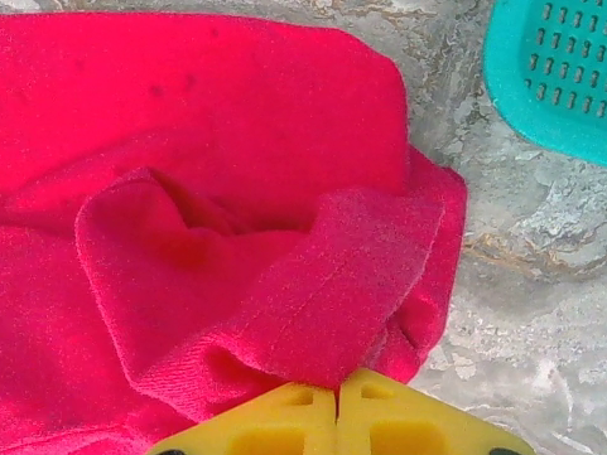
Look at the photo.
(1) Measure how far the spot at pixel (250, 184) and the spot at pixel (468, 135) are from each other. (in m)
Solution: They're about 0.126 meters apart.
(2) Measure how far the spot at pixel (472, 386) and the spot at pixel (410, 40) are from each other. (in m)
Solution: They're about 0.201 meters apart.
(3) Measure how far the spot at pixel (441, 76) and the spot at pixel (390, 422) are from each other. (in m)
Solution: They're about 0.242 meters apart.
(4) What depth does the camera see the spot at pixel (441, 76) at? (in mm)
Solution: About 274 millimeters from the camera.
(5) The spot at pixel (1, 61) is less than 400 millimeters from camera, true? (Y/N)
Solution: Y
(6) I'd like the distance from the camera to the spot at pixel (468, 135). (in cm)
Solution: About 27.5 centimeters.
